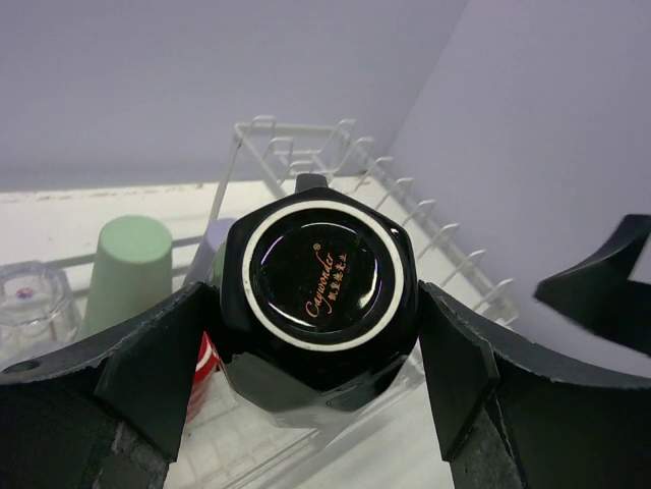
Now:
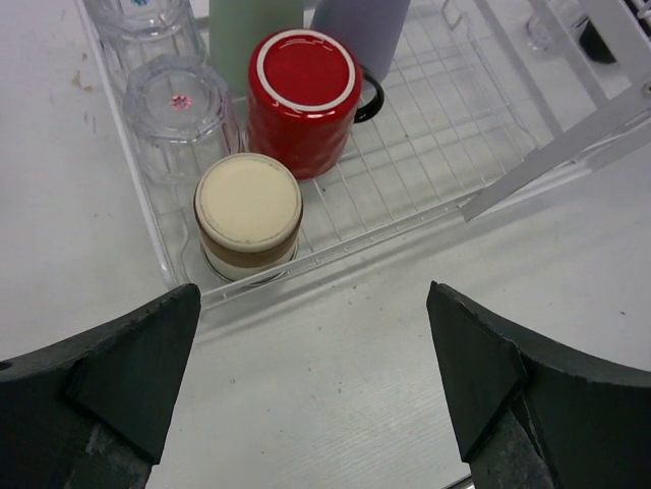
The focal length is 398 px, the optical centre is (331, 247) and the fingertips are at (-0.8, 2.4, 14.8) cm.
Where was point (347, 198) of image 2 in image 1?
[210, 441]
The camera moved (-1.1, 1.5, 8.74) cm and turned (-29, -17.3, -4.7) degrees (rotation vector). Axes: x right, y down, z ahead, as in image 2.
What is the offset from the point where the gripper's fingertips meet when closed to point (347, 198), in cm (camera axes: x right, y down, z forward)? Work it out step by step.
Match in image 1: (210, 441)
Lens distortion: small, but there's too little parallax to triangulate reliably
Depth ≈ 39.8 cm
Right of the camera = (x - centre x) · depth / focal length = (347 - 331) · 39.8 / 398 = 1.6 cm
Down from the camera = (y - centre y) · depth / focal length = (198 - 247) · 39.8 / 398 = -4.9 cm
Offset = (right, down, depth) - fingertips = (1.6, -4.9, 39.8) - (-0.8, 2.4, 14.8) = (2.4, -7.3, 25.0) cm
Between the fingers? no
